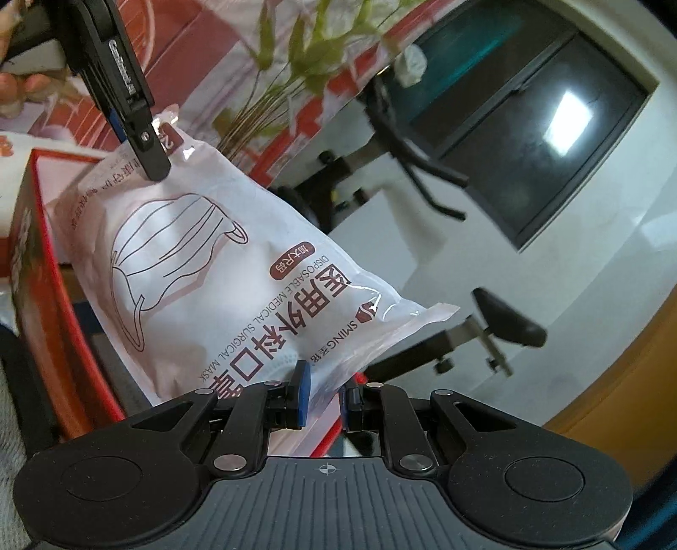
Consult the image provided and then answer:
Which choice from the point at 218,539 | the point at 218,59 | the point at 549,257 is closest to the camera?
the point at 218,539

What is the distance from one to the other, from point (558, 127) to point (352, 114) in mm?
948

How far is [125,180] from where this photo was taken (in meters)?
0.167

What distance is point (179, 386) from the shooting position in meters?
0.146

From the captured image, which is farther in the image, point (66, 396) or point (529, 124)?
point (529, 124)

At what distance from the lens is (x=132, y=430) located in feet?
0.198

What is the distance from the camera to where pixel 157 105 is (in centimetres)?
45.1

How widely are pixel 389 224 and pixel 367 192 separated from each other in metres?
0.129

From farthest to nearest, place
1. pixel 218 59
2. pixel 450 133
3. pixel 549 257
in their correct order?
pixel 450 133 > pixel 549 257 > pixel 218 59

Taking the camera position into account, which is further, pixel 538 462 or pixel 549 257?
pixel 549 257

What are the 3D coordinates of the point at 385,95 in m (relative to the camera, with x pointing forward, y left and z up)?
(0.836, -0.194, 0.628)

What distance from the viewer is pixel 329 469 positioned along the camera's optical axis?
5.5 centimetres

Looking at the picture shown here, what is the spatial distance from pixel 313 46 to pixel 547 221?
103.9cm

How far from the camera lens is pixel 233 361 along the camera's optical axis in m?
0.143

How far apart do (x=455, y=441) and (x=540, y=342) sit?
2.582ft

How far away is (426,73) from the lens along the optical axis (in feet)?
3.782

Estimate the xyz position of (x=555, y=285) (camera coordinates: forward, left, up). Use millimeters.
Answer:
(949, -869, 37)

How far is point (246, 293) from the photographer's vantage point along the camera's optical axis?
0.151 m

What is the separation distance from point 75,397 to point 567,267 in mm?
1342

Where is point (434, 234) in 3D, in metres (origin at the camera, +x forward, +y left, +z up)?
(1.075, -0.401, 0.219)

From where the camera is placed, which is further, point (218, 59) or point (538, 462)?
point (218, 59)

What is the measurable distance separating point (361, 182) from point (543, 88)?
1.084 m

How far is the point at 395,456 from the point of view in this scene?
5.8 cm
